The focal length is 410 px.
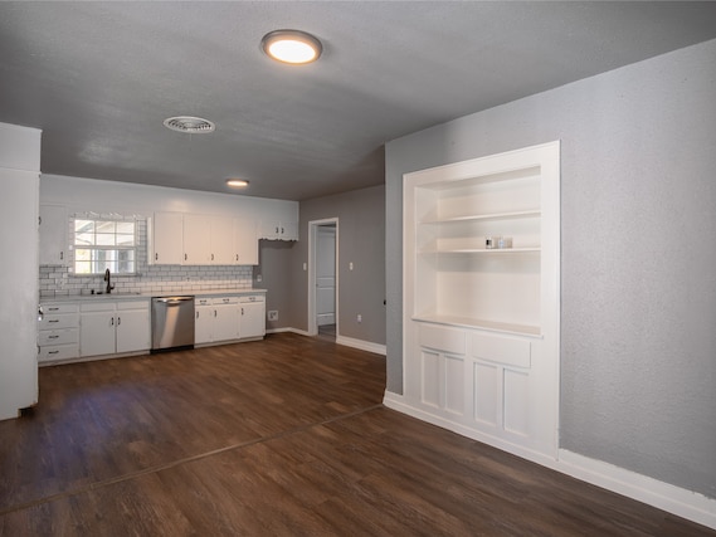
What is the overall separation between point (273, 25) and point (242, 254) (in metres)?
5.32

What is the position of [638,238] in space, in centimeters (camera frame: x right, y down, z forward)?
(159, -17, 233)

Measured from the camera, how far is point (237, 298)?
261 inches

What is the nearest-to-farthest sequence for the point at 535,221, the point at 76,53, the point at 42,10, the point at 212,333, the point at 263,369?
the point at 42,10
the point at 76,53
the point at 535,221
the point at 263,369
the point at 212,333

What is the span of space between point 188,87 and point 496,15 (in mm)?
1904

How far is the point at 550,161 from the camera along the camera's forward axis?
2.68 meters

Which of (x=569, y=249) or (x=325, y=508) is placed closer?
(x=325, y=508)

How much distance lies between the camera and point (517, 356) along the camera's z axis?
282 centimetres

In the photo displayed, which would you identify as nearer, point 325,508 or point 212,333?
point 325,508

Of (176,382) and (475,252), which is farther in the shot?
(176,382)

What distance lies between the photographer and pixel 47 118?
10.7 ft

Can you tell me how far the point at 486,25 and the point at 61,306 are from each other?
565 centimetres

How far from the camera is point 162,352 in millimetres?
5980

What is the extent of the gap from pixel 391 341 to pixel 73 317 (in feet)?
13.9

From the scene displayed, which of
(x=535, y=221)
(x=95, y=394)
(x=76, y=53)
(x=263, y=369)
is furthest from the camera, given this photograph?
(x=263, y=369)

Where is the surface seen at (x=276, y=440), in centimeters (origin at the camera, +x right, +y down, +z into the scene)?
(-60, 126, 303)

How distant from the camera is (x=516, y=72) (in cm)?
244

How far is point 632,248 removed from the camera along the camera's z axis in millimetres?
2354

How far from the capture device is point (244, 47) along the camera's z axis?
7.11 ft

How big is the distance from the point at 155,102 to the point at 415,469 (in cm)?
305

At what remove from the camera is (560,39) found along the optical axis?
2077 millimetres

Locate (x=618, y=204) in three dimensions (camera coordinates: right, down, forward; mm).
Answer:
(1522, -374, 2401)

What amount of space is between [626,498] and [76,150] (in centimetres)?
533
